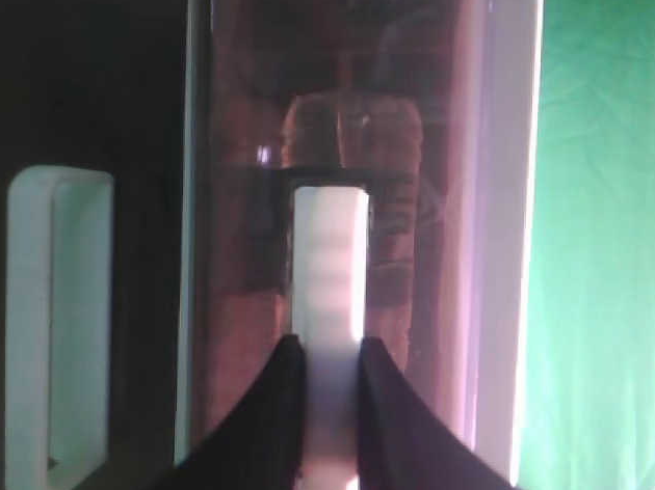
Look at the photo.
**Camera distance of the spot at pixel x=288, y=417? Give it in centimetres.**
Roughly 8.5 centimetres.

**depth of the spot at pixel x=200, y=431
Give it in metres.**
It's 0.162 metres away.

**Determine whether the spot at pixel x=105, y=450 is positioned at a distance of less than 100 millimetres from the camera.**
no

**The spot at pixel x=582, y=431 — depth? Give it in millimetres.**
360 millimetres or so.

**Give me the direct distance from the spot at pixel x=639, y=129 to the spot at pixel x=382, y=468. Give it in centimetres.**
My estimate is 35.4 centimetres.

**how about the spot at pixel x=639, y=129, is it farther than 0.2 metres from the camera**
yes

